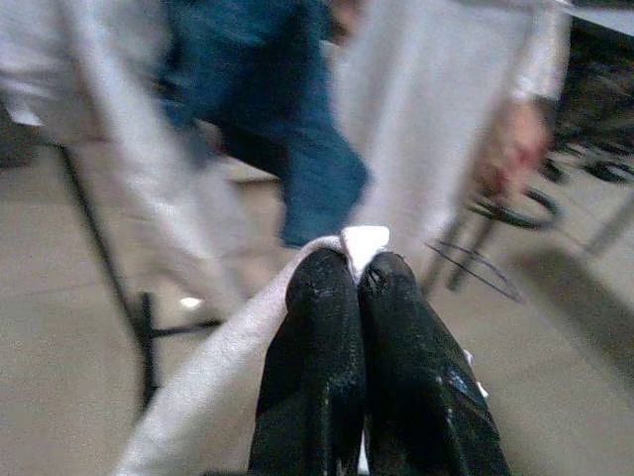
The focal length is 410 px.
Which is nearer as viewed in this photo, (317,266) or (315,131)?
(317,266)

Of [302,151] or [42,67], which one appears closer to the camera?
[42,67]

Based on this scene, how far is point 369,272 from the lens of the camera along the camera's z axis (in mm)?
83

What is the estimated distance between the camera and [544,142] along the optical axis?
0.57 metres

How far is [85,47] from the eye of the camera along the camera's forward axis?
0.31 meters

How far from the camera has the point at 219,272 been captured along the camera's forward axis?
0.48 metres

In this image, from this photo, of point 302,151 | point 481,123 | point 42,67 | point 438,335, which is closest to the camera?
point 438,335

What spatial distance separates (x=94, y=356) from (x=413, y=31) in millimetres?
864

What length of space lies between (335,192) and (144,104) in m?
0.21

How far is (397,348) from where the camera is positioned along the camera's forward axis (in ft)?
0.21

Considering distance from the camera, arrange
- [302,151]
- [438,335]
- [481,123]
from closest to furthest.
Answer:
[438,335] → [302,151] → [481,123]

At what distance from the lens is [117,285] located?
2.311ft

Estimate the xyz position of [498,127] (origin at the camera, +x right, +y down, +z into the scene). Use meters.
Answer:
(0.262, -0.162, 0.587)

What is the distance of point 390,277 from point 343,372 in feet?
0.08

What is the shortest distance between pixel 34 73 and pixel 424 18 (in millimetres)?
473

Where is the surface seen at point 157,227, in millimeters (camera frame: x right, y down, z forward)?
(-164, -11, 407)

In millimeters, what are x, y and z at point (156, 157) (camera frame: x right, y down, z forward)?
(-156, -77, 384)

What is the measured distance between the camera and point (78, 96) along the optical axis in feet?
1.15

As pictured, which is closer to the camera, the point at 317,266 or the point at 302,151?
the point at 317,266

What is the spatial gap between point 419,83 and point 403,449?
2.013ft

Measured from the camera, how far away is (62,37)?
0.29 meters

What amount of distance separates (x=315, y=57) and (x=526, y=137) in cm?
33.8

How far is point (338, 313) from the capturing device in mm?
68
